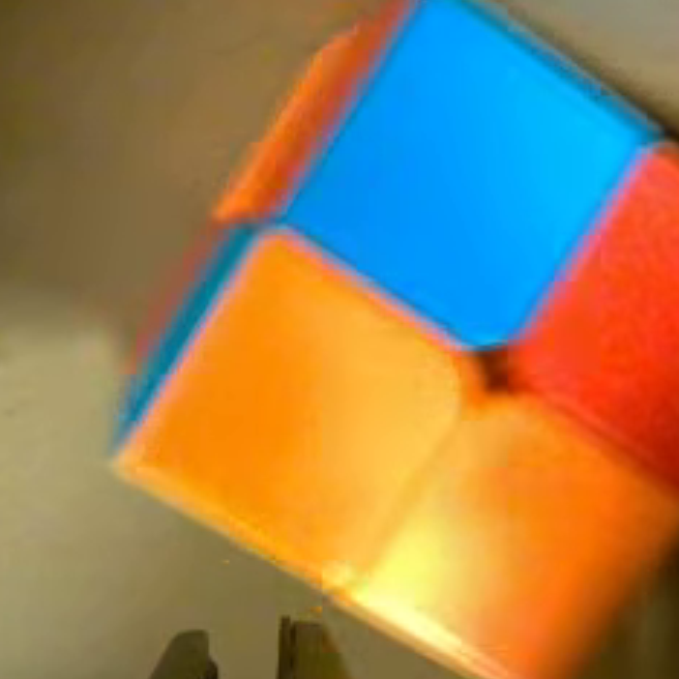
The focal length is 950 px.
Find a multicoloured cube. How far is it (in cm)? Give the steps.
Position in the image: (471, 221)
Endpoints: (300, 576), (635, 109)
Size in pixels = √((635 - 300)² + (576 - 109)²) = 575 px
Actual size ≈ 5.2 cm
Distance = focal length × actual size / size in pixels = 950 × 5.2 / 575 = 8.6 cm
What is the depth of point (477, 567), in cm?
8.7
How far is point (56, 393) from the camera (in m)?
0.134
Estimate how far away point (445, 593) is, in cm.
8.7
